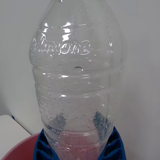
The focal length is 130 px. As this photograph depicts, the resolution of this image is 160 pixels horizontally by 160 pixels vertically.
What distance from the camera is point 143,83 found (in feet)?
0.841

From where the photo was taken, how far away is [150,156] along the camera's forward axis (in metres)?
0.310

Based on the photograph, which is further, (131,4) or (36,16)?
(36,16)

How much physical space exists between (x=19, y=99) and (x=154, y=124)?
50.6 centimetres

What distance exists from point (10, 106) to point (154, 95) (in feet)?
2.151

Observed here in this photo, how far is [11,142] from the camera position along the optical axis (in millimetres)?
507

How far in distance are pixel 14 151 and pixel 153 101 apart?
272mm

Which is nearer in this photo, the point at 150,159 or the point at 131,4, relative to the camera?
the point at 131,4

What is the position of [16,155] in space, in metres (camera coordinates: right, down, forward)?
(-0.110, 0.132, 0.222)

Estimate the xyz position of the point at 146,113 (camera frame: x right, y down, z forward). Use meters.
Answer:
(0.140, 0.072, 0.275)

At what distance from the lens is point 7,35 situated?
0.468 meters

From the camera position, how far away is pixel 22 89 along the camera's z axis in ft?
1.664

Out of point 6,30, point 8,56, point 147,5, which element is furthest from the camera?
point 8,56

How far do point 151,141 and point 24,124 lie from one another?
20.67 inches

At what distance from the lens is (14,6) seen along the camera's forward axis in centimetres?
38.5

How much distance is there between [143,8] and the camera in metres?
0.215

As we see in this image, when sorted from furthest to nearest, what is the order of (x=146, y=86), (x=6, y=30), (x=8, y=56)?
(x=8, y=56) > (x=6, y=30) > (x=146, y=86)

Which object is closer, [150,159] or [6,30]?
[150,159]

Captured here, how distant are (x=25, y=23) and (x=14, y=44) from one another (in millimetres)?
111

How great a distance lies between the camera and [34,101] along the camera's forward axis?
0.471 meters

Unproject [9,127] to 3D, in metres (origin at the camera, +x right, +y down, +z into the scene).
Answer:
(-0.320, 0.217, 0.582)

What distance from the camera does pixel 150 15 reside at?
0.698ft

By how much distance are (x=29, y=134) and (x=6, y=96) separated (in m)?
0.243
